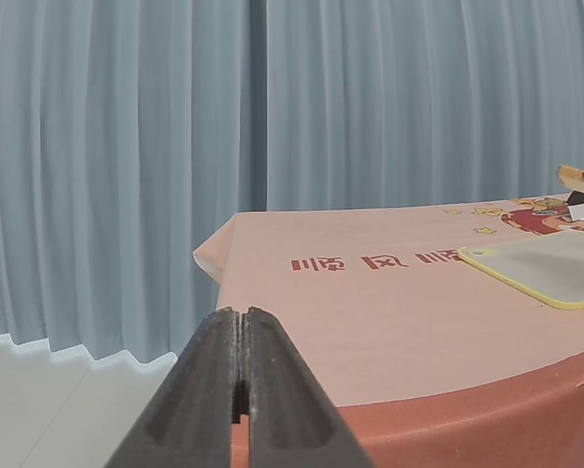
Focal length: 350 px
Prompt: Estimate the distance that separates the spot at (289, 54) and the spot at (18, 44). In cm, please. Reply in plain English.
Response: The 3D distance between the spot at (289, 54) and the spot at (18, 44) comes to 107 cm.

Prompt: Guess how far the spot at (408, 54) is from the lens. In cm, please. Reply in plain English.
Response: In this image, the depth of the spot at (408, 54) is roughly 114 cm.

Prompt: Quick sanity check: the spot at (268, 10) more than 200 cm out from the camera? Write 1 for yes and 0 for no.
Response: 0

